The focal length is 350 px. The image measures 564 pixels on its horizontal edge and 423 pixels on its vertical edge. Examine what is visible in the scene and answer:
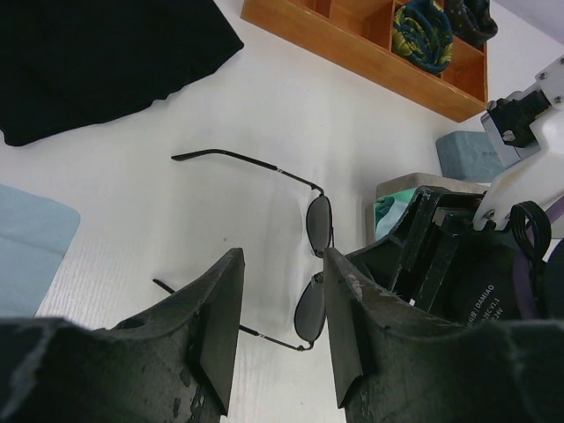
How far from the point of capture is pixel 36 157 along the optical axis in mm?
272

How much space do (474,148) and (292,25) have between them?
28.5 centimetres

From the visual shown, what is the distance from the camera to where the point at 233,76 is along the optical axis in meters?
0.364

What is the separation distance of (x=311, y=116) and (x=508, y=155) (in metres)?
0.251

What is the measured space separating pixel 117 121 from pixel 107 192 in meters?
0.066

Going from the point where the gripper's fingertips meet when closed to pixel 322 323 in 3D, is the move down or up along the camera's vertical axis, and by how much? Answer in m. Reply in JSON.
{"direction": "down", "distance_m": 0.077}

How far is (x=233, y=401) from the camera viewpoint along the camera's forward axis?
0.975 feet

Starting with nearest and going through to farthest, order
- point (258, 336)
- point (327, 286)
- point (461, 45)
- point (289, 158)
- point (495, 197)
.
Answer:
point (327, 286), point (495, 197), point (258, 336), point (289, 158), point (461, 45)

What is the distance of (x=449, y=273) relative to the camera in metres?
0.181

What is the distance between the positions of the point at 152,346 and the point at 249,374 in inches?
11.39

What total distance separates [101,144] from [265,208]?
0.158 meters

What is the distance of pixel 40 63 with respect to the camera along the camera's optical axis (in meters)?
0.259

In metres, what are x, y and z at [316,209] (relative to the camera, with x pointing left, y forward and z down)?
(-0.029, 0.341, -0.001)

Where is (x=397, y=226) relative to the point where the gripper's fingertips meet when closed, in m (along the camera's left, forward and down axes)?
(-0.070, 0.063, -0.010)

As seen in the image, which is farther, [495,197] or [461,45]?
[461,45]

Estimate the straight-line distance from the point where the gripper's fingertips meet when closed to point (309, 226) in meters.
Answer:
0.207

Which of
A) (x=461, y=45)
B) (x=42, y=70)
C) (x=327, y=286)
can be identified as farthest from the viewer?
(x=461, y=45)

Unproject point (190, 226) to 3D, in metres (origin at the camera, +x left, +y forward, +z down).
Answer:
(0.088, 0.313, 0.015)

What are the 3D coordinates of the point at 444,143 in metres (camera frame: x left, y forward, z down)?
(-0.213, 0.463, -0.092)

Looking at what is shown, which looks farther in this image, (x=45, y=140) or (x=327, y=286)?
(x=45, y=140)

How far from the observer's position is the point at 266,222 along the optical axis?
34.5cm

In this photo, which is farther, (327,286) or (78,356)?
(327,286)

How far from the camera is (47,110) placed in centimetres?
26.7

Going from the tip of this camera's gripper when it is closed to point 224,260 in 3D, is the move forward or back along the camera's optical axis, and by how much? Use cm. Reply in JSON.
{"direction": "back", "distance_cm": 2.3}

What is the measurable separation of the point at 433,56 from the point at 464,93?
0.065 metres

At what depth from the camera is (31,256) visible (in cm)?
25.7

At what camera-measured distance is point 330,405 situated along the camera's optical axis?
33.3 centimetres
